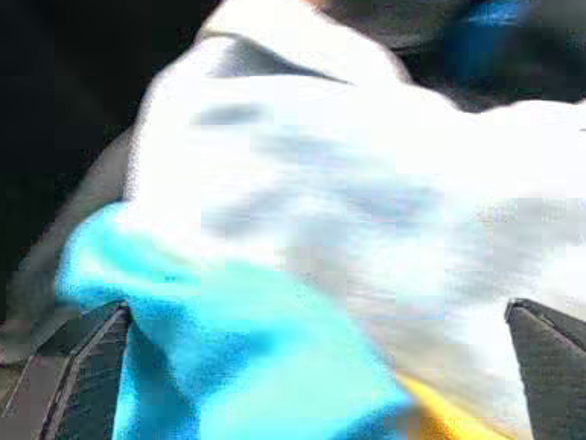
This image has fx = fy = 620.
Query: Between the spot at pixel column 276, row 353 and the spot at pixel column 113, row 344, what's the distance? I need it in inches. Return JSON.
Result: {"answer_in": 1.1}
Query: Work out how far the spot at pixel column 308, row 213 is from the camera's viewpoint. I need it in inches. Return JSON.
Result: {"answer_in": 5.2}
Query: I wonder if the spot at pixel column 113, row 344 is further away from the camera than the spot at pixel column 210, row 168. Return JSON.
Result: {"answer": false}
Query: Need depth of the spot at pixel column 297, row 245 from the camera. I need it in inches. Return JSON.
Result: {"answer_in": 5.2}
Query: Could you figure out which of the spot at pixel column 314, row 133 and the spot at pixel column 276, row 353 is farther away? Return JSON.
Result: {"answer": "spot at pixel column 314, row 133"}
